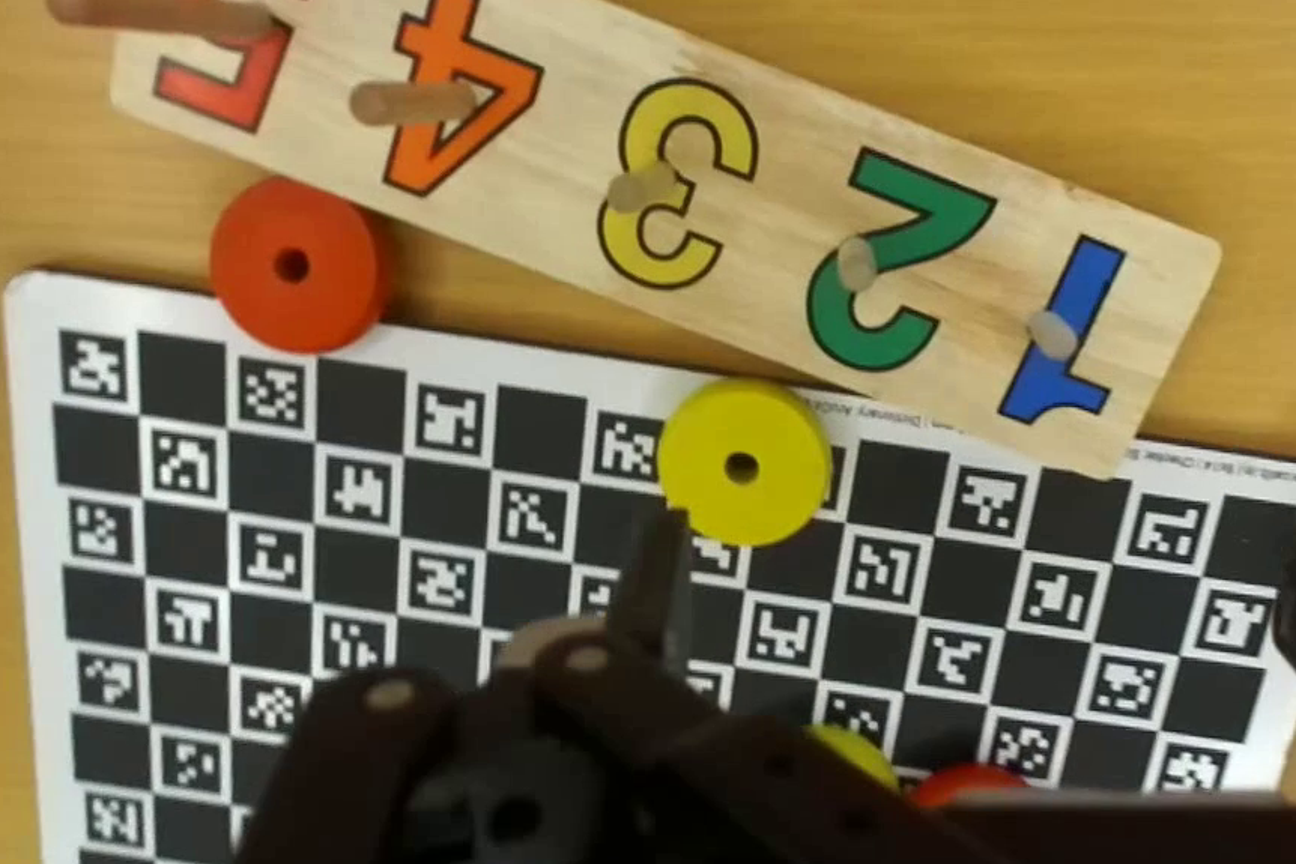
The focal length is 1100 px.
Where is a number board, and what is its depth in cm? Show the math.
Position in the image: (812, 170)
Opposite edges: (593, 292), (693, 38)
Size in the image = sqrt((693 - 593)^2 + (292 - 38)^2) = 273 px
Physical size: about 5.3 cm
Distance = focal length * physical size / size in the image = 1100 * 5.3 / 273 = 21.4 cm
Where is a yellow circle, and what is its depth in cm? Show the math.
Position in the image: (746, 448)
Opposite edges: (657, 462), (830, 462)
Size in the image = 830 - 657 = 173 px
Physical size: about 3.6 cm
Distance = focal length * physical size / size in the image = 1100 * 3.6 / 173 = 22.9 cm
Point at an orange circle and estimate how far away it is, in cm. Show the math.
Position in the image: (298, 257)
Opposite edges: (212, 238), (385, 301)
Size in the image = sqrt((385 - 212)^2 + (301 - 238)^2) = 184 px
Physical size: about 3.7 cm
Distance = focal length * physical size / size in the image = 1100 * 3.7 / 184 = 22.1 cm
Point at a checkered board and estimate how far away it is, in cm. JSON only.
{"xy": [304, 516], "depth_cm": 25.1}
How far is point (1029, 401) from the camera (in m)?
0.222
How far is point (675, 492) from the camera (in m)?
0.235
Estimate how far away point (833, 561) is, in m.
0.248
